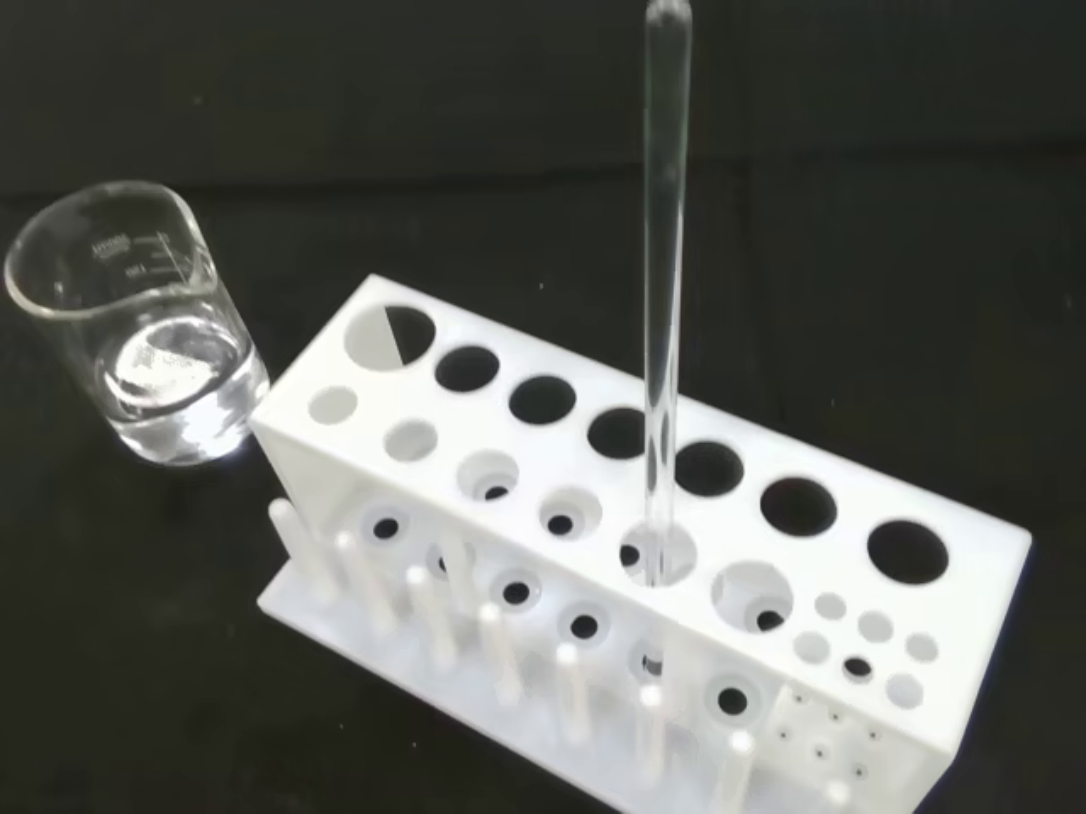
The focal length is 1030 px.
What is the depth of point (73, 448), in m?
0.44
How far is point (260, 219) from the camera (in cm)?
51.2
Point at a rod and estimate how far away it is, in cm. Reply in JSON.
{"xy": [662, 292], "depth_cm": 22.2}
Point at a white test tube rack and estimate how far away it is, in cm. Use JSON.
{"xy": [801, 665], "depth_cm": 27.0}
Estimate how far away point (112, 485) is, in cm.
42.5
